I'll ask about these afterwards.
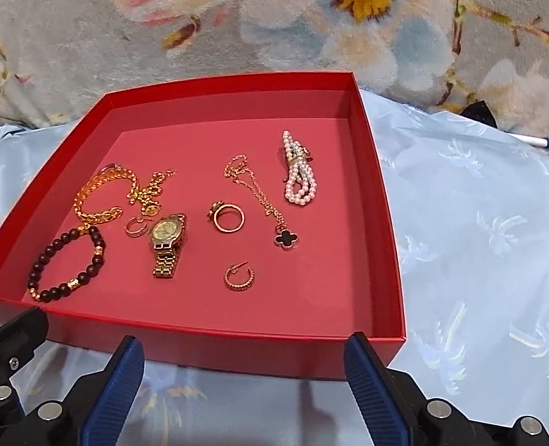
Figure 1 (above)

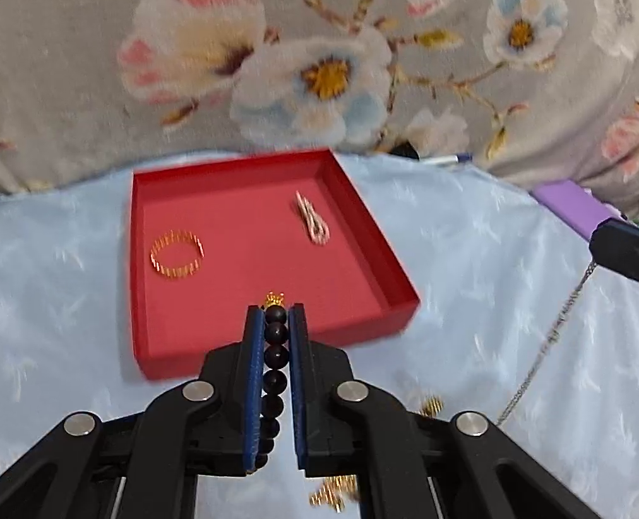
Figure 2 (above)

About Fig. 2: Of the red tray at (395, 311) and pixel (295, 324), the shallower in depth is pixel (295, 324).
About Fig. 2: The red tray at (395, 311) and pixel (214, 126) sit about 0.34 m from each other.
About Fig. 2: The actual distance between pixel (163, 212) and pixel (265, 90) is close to 0.20 m.
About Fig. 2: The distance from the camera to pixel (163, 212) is 0.43 m.
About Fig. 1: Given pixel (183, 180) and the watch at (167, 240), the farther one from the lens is pixel (183, 180).
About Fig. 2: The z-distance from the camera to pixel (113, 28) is 0.33 m.
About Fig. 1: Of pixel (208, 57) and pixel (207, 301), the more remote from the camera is pixel (208, 57).
